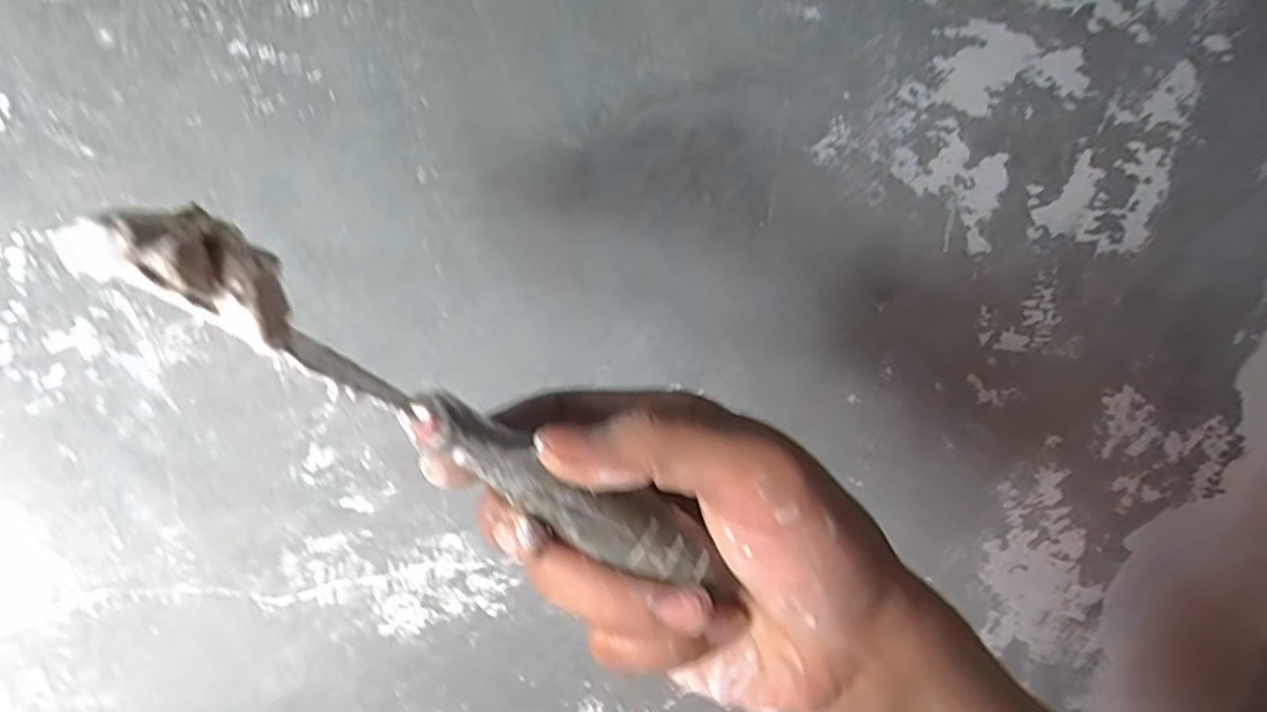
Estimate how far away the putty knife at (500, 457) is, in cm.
19.1
